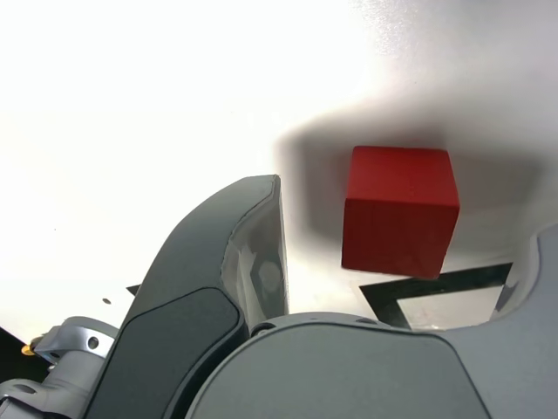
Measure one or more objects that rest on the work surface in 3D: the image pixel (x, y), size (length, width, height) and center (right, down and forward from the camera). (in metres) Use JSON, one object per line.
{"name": "red cube", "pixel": [402, 205], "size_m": [0.039, 0.038, 0.040], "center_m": [0.049, -0.001, 0.146]}

